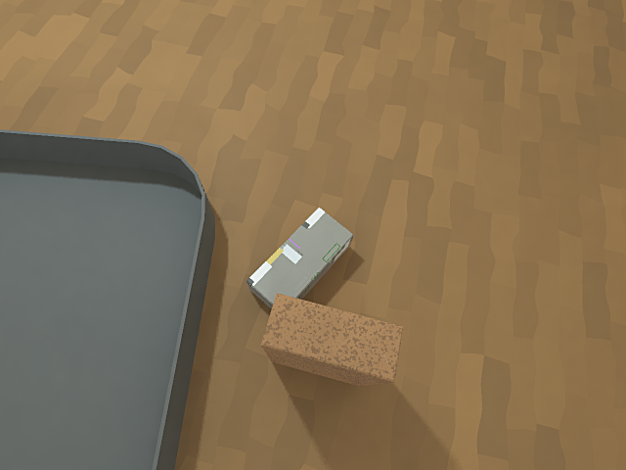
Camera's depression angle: 67°
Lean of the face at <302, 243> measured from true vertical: 90°
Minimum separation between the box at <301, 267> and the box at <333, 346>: 0.4cm
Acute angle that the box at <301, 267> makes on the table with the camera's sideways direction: 49°
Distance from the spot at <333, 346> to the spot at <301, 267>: 9.7cm
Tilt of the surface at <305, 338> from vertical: 90°
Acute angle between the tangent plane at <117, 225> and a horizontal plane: 0°
